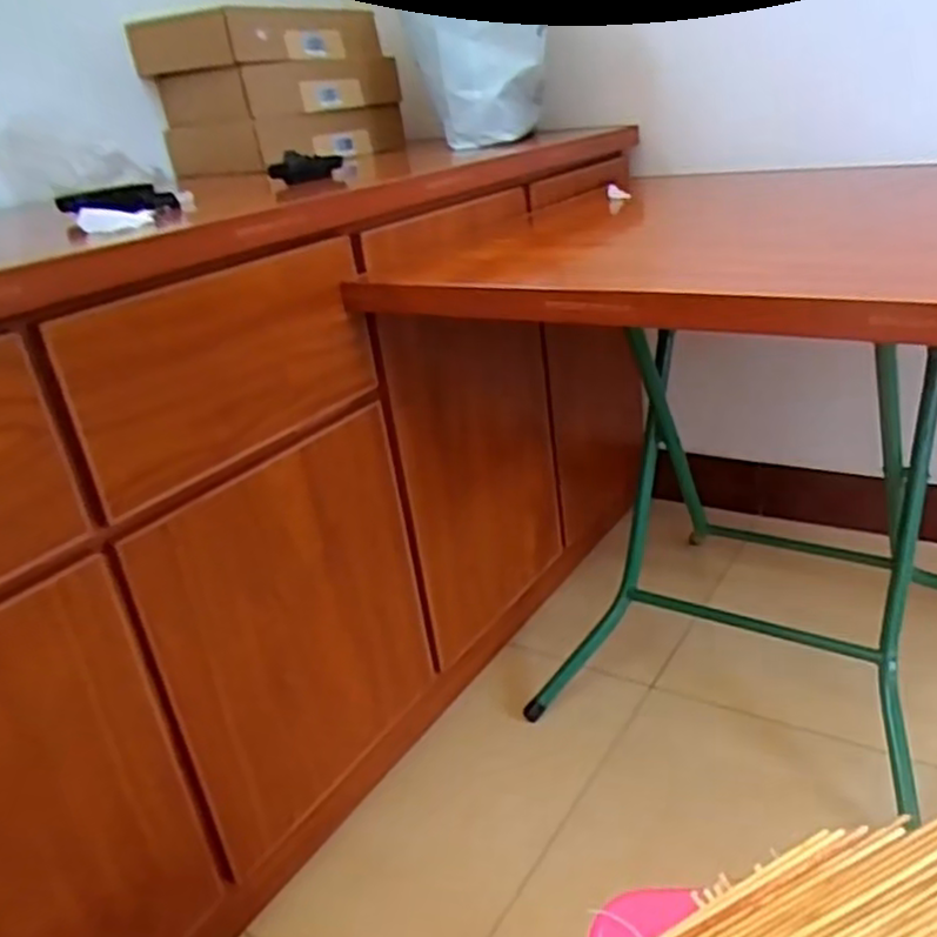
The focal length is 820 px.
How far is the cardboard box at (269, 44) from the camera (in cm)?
146.9
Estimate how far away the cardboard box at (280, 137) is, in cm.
152.4
